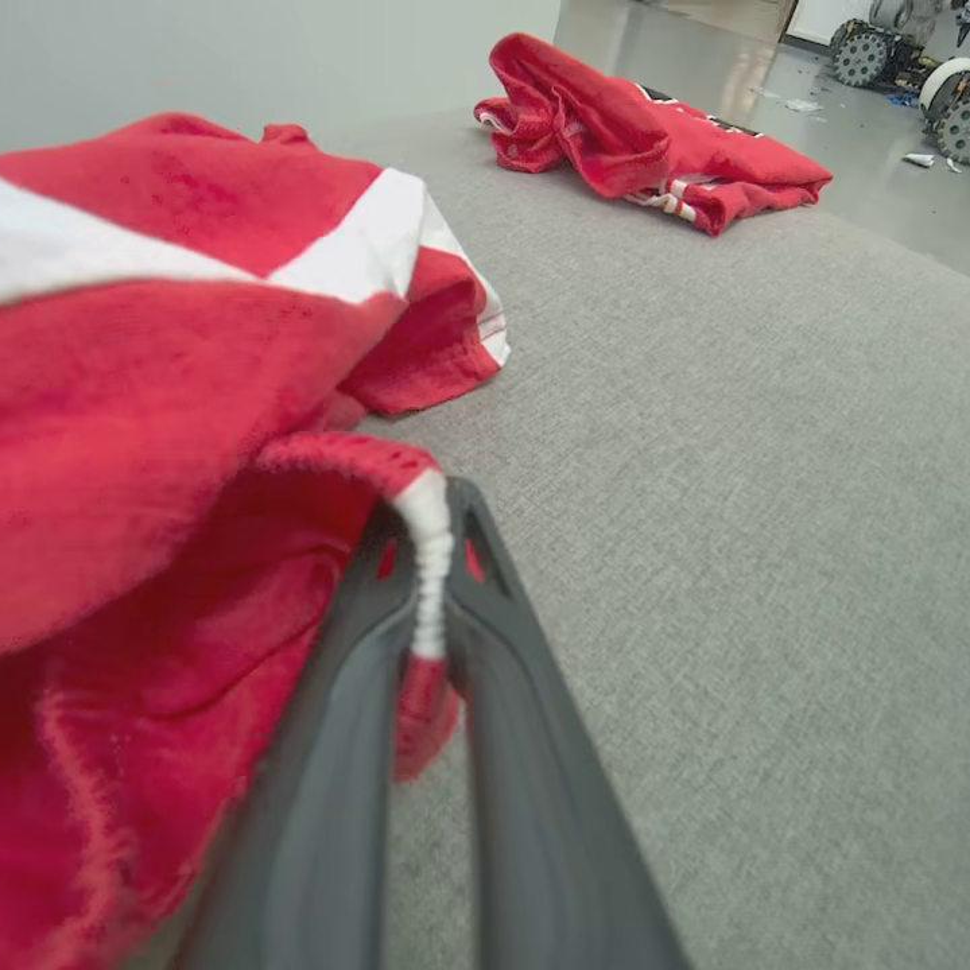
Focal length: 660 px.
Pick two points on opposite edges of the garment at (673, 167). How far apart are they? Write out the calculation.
True size ≈ 17.1 cm
Edge pixels: (505, 96), (770, 209)
Apparent size = √((770 − 505)² + (209 − 96)²) = 288 px
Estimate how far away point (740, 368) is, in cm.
25.5
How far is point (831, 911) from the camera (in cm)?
12.8
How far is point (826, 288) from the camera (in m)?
0.326
